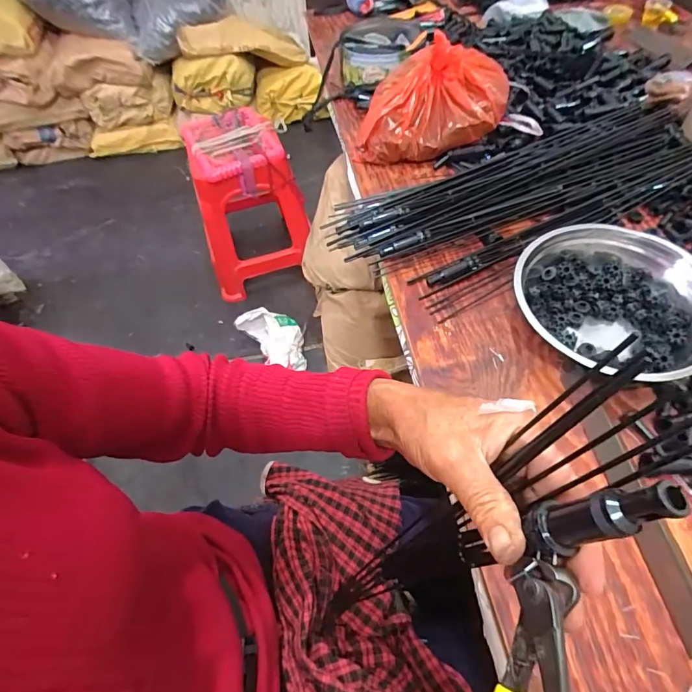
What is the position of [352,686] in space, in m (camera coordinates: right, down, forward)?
(0.006, 0.346, 0.427)

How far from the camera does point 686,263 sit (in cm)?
47.6

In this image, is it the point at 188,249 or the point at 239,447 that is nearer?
the point at 239,447

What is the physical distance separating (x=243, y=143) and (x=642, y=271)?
1164mm

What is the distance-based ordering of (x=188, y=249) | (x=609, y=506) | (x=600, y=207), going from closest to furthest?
(x=609, y=506)
(x=600, y=207)
(x=188, y=249)

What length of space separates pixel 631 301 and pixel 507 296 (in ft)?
0.48

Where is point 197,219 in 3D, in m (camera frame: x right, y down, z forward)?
(-0.695, -0.592, 1.972)

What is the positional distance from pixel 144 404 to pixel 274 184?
3.906 feet

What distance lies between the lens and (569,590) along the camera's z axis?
0.19 meters

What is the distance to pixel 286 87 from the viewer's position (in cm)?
221.9

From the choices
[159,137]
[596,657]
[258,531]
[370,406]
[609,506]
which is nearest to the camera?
[609,506]

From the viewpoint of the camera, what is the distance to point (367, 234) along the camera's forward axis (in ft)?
2.10

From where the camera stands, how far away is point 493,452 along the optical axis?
24.0cm

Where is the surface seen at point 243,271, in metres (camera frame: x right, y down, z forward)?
(-0.374, -0.270, 1.531)

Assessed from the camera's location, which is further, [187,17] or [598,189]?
[187,17]

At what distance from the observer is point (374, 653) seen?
47.8cm

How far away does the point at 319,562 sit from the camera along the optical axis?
1.676ft

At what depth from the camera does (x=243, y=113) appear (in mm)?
1397

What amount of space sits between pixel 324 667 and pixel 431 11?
1.38 metres

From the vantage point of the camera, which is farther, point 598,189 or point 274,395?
point 598,189

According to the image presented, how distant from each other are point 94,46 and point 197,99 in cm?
46.0

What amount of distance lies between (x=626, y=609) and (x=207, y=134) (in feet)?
4.94

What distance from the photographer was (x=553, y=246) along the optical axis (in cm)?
55.5
